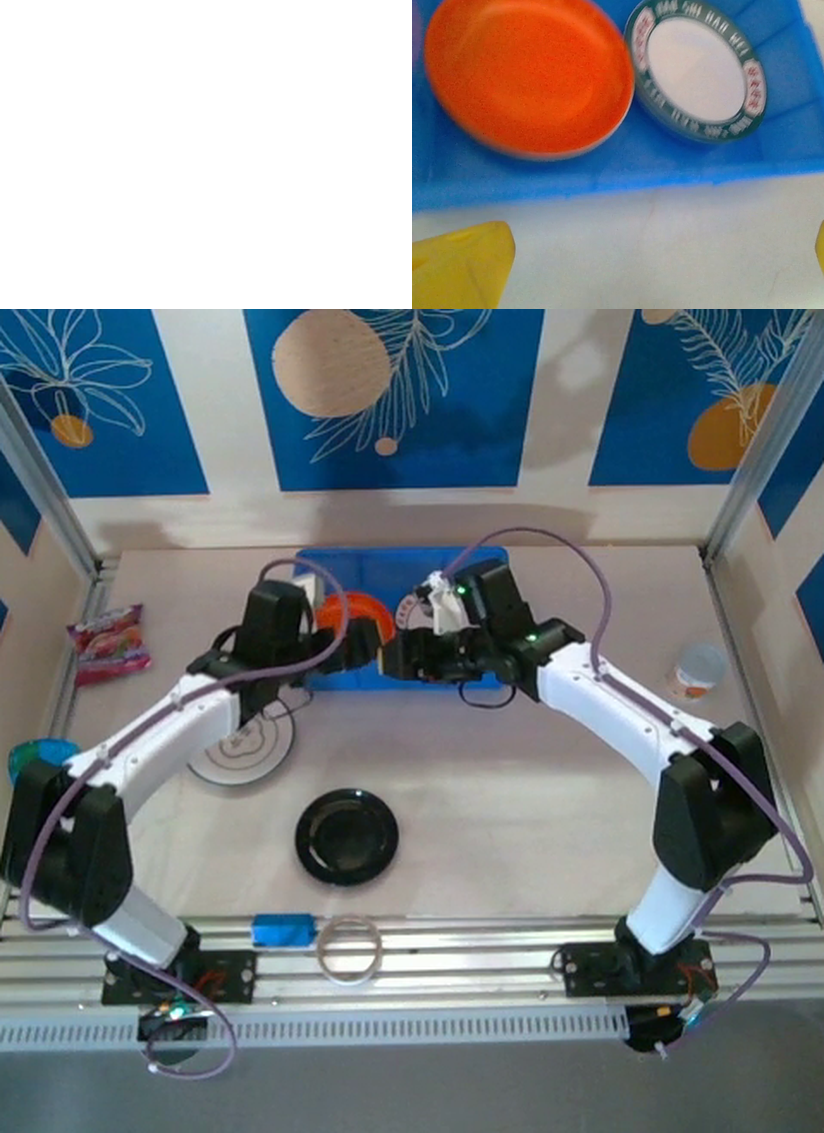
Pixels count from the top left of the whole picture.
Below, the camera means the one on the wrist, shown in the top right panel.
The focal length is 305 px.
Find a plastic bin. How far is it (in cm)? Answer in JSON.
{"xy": [798, 132], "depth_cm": 32.8}
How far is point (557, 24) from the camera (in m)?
0.262
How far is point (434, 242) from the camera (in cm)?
7.7
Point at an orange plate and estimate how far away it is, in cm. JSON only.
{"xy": [528, 63], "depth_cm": 24.3}
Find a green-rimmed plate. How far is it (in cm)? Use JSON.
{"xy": [695, 68], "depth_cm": 34.4}
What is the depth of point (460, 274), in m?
0.072
